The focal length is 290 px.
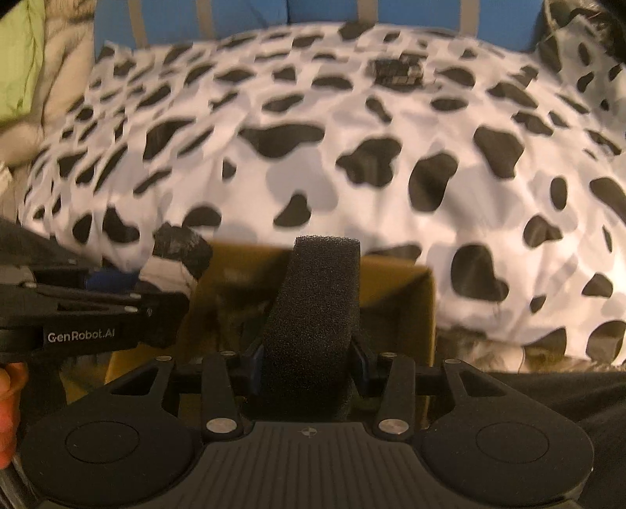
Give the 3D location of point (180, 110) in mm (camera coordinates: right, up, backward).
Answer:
(-203, 257, -382)

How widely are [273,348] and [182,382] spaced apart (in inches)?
1.89

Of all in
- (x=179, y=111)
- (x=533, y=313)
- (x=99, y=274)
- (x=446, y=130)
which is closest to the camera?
(x=99, y=274)

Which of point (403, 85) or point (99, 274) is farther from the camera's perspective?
point (403, 85)

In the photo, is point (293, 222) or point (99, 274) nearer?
point (99, 274)

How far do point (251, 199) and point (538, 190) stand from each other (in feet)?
1.034

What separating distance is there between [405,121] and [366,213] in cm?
14.2

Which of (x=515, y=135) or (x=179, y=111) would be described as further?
(x=179, y=111)

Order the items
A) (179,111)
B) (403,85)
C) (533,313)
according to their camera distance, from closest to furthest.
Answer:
(533,313)
(403,85)
(179,111)

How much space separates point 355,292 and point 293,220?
0.155m

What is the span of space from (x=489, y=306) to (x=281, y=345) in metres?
0.238

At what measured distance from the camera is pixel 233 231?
293mm

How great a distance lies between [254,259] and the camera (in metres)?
0.255

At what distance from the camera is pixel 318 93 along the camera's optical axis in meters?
0.358

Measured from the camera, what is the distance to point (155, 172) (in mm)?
318

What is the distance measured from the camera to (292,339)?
0.126m

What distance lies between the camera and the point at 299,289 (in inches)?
5.77

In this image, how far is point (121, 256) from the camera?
365mm

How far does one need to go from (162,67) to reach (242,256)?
64.7 centimetres

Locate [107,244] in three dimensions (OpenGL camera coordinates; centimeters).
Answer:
(-29.5, 4.1, -35.5)

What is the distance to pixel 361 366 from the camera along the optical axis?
101mm

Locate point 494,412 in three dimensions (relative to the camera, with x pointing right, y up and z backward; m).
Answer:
(0.045, -0.034, -0.055)

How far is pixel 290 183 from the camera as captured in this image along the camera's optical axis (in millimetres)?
285
